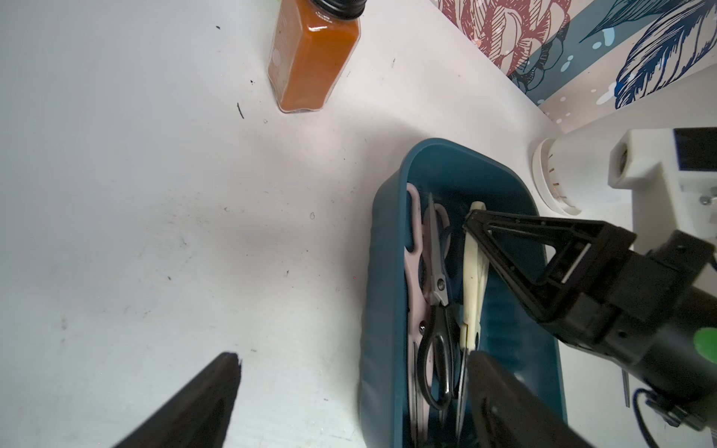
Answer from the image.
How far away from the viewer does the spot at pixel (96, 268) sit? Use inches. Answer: 5.7 inches.
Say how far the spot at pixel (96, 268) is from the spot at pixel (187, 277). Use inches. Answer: 1.8 inches.
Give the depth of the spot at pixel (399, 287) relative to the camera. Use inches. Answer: 6.1 inches.
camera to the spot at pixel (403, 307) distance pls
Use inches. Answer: 6.1 inches.
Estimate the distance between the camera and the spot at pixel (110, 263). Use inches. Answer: 5.8 inches.
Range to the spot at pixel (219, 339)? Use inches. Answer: 6.4 inches.
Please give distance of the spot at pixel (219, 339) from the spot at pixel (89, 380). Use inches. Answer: 2.5 inches.
